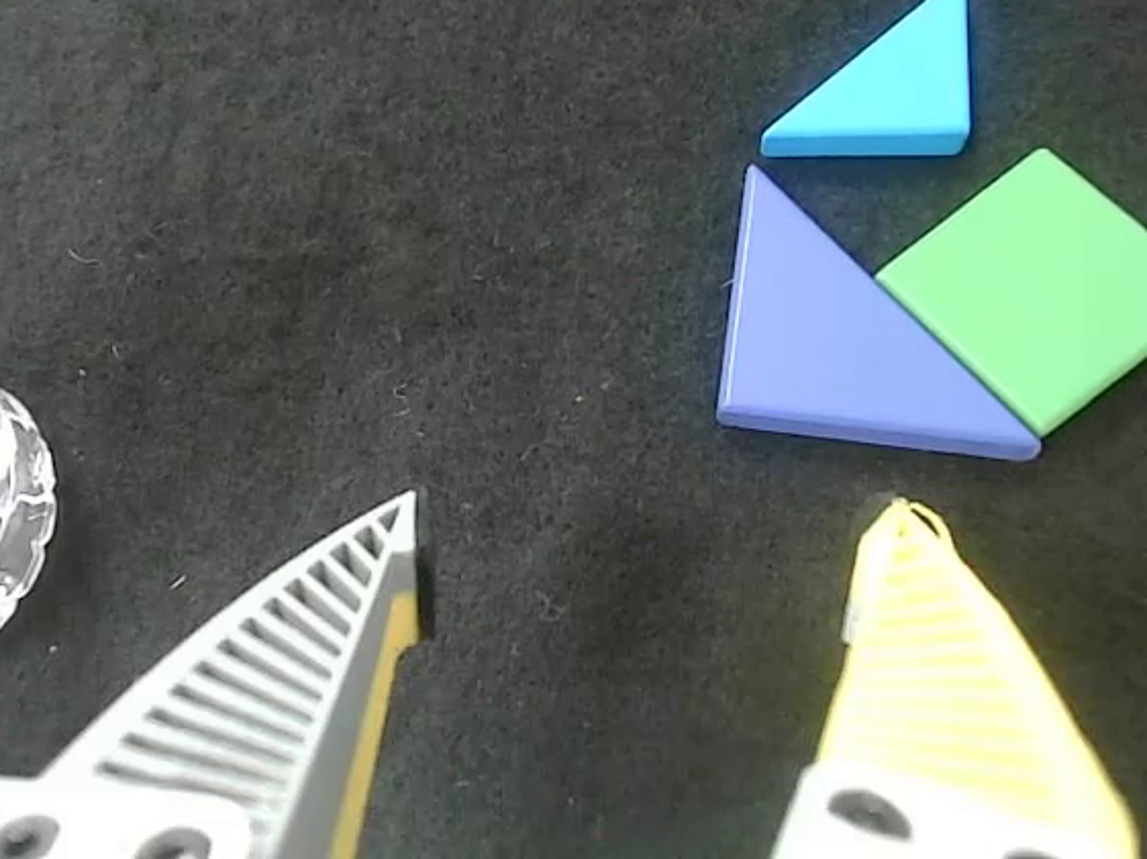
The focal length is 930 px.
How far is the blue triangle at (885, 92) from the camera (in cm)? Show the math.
Actual span ≈ 2.3 cm
Opposite edges: (855, 55), (937, 156)
Span in pixels = √((937 − 855)² + (156 − 55)²) = 130 px
Depth = focal length × actual span / span in pixels = 930 × 2.3 / 130 = 16.5 cm
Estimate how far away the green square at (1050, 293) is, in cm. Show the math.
Actual span ≈ 3.4 cm
Opposite edges: (961, 207), (1130, 370)
Span in pixels = √((1130 − 961)² + (370 − 207)²) = 235 px
Depth = focal length × actual span / span in pixels = 930 × 3.4 / 235 = 13.5 cm
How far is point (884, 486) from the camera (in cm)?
14.8
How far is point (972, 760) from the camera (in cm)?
8.6
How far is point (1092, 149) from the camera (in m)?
0.159
